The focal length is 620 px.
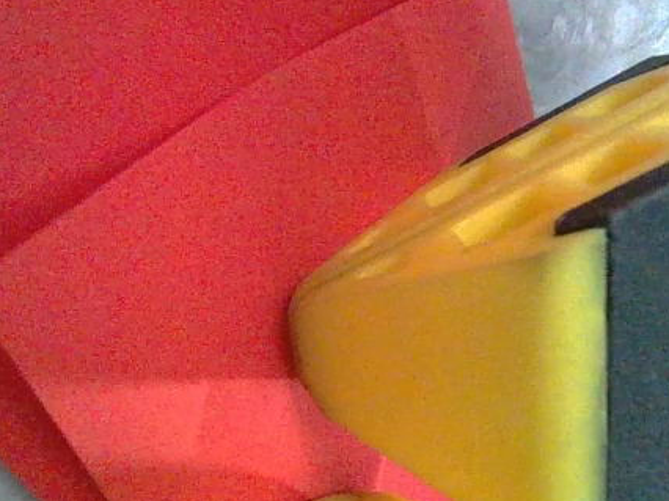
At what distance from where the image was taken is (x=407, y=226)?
78 millimetres

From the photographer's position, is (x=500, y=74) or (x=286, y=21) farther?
(x=500, y=74)

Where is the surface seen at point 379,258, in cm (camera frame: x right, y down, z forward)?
(0.5, 0.1, 7.1)

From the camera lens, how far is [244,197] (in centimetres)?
7.3

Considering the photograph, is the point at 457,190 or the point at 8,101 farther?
the point at 457,190

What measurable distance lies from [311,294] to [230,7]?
0.033 m

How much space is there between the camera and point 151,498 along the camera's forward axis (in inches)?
2.65

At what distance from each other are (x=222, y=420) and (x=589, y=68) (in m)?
0.102

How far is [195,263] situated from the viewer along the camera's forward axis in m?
0.069

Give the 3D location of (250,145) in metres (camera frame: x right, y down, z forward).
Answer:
(-0.010, -0.012, 0.073)

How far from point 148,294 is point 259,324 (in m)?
0.015

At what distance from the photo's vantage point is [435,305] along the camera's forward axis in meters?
0.060

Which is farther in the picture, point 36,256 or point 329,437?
point 329,437

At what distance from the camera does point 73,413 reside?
0.199 feet

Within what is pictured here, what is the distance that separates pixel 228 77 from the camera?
70 mm

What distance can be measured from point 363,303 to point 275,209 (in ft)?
0.058

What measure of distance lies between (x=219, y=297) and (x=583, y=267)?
0.132 ft

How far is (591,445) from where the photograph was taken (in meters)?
0.053

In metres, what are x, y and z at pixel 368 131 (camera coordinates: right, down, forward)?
(0.005, -0.016, 0.086)

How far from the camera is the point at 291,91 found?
7.6cm

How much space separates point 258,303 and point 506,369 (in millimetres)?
32
